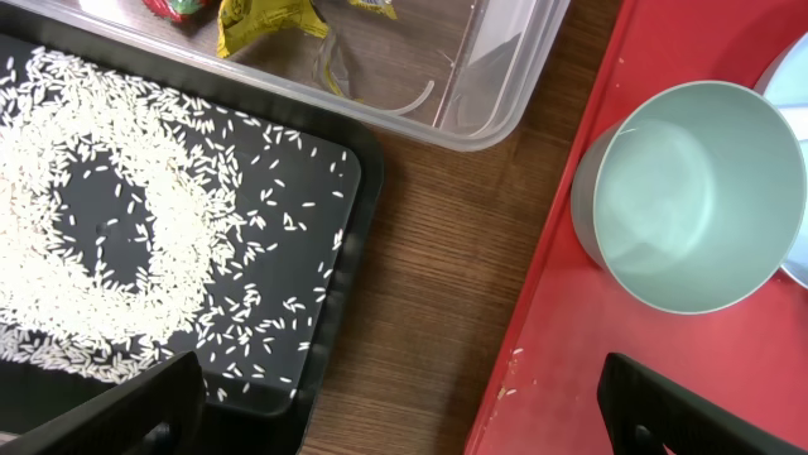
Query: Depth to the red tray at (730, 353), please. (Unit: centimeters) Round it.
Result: Roughly 27 cm.
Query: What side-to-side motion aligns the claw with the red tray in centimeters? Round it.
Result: 22 cm to the right to line up with the red tray.
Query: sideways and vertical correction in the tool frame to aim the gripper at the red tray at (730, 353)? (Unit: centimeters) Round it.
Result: To center the red tray at (730, 353) on the tool axis, the gripper moves 22 cm to the right and 12 cm down.
